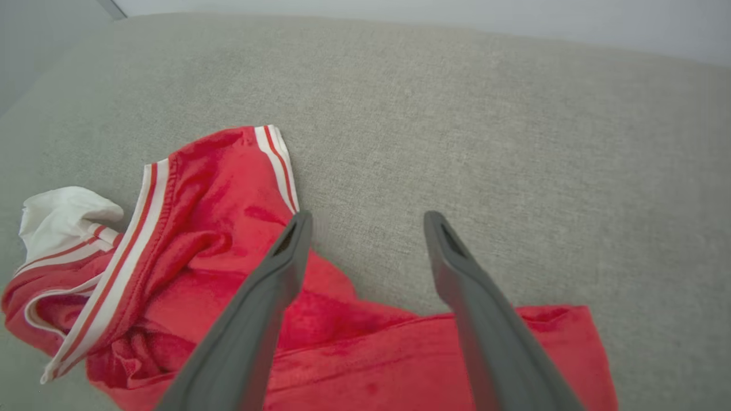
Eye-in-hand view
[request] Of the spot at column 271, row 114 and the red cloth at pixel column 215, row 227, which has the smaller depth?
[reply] The red cloth at pixel column 215, row 227
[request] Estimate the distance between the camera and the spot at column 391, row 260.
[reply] Around 18.4 centimetres
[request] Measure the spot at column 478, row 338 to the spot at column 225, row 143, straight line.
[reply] Around 22.6 centimetres
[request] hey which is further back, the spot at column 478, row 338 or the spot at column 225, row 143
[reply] The spot at column 225, row 143
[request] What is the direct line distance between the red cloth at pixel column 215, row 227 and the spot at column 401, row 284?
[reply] Around 13.1 centimetres
